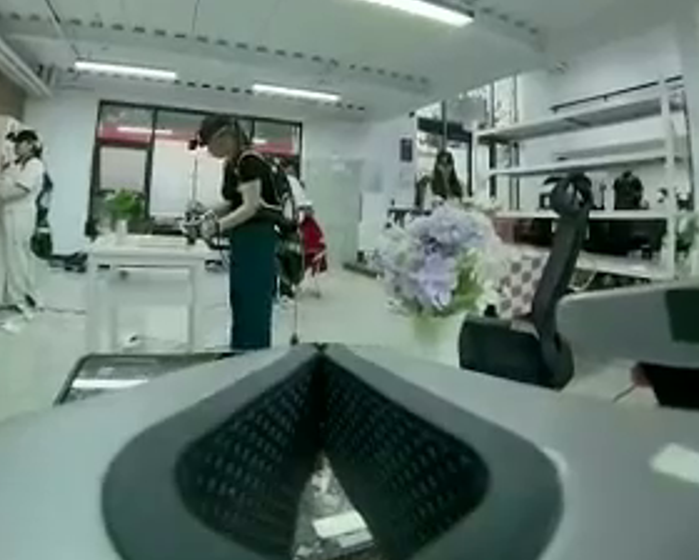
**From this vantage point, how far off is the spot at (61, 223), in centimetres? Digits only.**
466.4

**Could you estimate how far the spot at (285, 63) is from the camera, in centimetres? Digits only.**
410.5

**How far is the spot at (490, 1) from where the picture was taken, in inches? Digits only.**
105.5

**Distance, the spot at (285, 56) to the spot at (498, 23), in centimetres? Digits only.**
259.3

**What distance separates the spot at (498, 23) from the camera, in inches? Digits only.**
116.7

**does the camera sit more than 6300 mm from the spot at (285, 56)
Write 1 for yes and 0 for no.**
0

